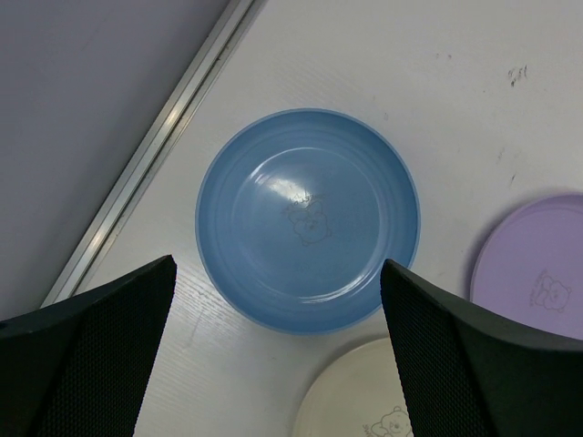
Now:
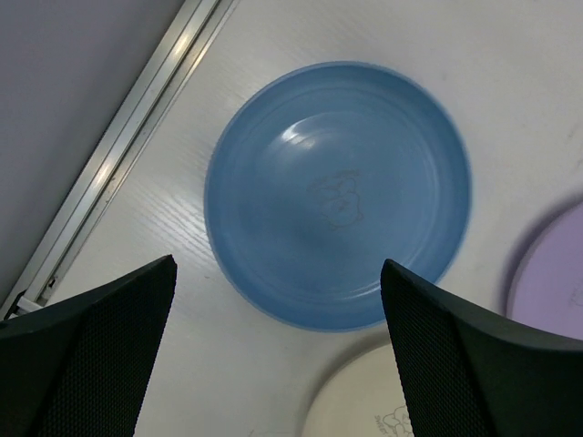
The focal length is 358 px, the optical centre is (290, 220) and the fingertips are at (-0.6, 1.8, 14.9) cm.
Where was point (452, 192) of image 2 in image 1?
[403, 209]
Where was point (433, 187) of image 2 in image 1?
[387, 206]
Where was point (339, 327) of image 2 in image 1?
[321, 329]
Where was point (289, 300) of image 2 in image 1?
[273, 309]
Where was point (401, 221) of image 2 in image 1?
[364, 236]
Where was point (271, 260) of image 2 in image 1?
[256, 275]
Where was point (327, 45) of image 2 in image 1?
[290, 100]
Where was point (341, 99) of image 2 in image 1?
[303, 139]
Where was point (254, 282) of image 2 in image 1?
[242, 294]
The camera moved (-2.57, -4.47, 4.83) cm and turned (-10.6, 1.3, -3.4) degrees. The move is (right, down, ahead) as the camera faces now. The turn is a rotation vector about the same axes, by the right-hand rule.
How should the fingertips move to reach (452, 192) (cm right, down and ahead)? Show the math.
Same point in image 1: (403, 209)
Lens distortion: small
Without the rotation = (403, 209) rotated by (10.6, -1.3, 3.4) degrees = (399, 149)
Shift in x = 399 − 452 = -53 px
Pixels from centre = 399 − 290 = 109 px
Depth = (focal length × move right − pixels from centre × move ahead) ÷ shift = (358 × (-2.57) − 109 × 4.83) ÷ (-53) = (-920.06 − 526.47) ÷ (-53) = -1446.53 ÷ (-53) = 27.3 cm
Right of the camera = (x − centre x) × depth ÷ focal length = (452 − 290) × 27.3 ÷ 358 = 12.4 cm
Down from the camera = (y − centre y) × depth ÷ focal length = (192 − 220) × 27.3 ÷ 358 = -2.1 cm
From the fingertips = (right, down, depth) − fingertips = (12.4, -2.1, 27.3) − (-0.6, 1.8, 14.9) = (13.0, -3.9, 12.4) cm
Is that point where the fingertips would close? no
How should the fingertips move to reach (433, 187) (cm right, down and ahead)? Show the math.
Same point in image 1: (387, 206)
Lens distortion: small
Without the rotation = (387, 206) rotated by (10.6, -1.3, 3.4) degrees = (383, 144)
Shift in x = 383 − 433 = -50 px
Pixels from centre = 383 − 290 = 93 px
Depth = (focal length × move right − pixels from centre × move ahead) ÷ shift = (358 × (-2.57) − 93 × 4.83) ÷ (-50) = (-920.06 − 449.19) ÷ (-50) = -1369.25 ÷ (-50) = 27.4 cm
Right of the camera = (x − centre x) × depth ÷ focal length = (433 − 290) × 27.4 ÷ 358 = 10.9 cm
Down from the camera = (y − centre y) × depth ÷ focal length = (187 − 220) × 27.4 ÷ 358 = -2.5 cm
From the fingertips = (right, down, depth) − fingertips = (10.9, -2.5, 27.4) − (-0.6, 1.8, 14.9) = (11.5, -4.3, 12.5) cm
Is that point where the fingertips would close? no
